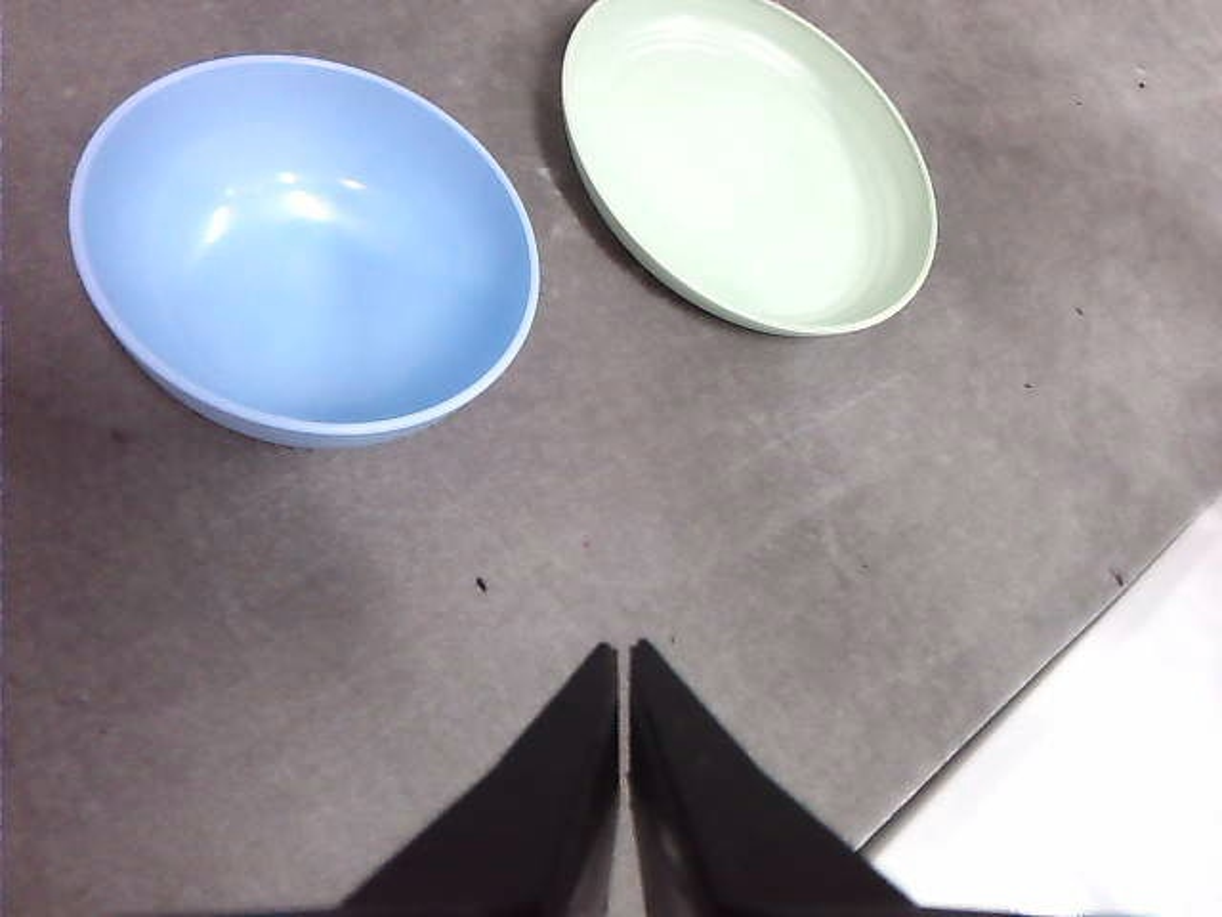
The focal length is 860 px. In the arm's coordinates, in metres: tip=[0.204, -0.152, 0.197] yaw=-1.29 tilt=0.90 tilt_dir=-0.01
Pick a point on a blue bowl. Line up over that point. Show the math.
Blue bowl: at (308, 241)
Where the gripper would land: (432, 809)
Gap right in the image ≈ -0.068 m
Gap up in the image ≈ 0.186 m
Image right, in the arm's axes = (cos(yaw), sin(yaw)) = (cos(-1.29), sin(-1.29)) = (0.277, -0.961)
Image up, in the arm's axes = (-sin(yaw), cos(yaw)) = (0.961, 0.277)
Move = gap right * image right + gap up * image up = -0.068 * (0.277, -0.961) + 0.186 * (0.961, 0.277) = (0.160, 0.117) m
New position = tip + move = (0.204, -0.152) + (0.160, 0.117) = (0.364, -0.035) m
Distance to move = sqrt(0.160^2 + 0.117^2) = 0.198 m
Lined up already (within 0.02 m)? 0.198 >= 0.02, so no
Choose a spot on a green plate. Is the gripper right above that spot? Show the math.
Green plate: at (749, 159)
Where the gripper would land: (432, 809)
Gap right in the image ≈ 0.123 m
Gap up in the image ≈ 0.307 m
Image right, in the arm's axes = (cos(yaw), sin(yaw)) = (cos(-1.29), sin(-1.29)) = (0.277, -0.961)
Image up, in the arm's axes = (-sin(yaw), cos(yaw)) = (0.961, 0.277)
Move = gap right * image right + gap up * image up = 0.123 * (0.277, -0.961) + 0.307 * (0.961, 0.277) = (0.329, -0.033) m
New position = tip + move = (0.204, -0.152) + (0.329, -0.033) = (0.533, -0.185) m
Distance to move = sqrt(0.329^2 + (-0.033)^2) = 0.331 m
Lined up (within 0.02 m)? 0.331 >= 0.02, so no
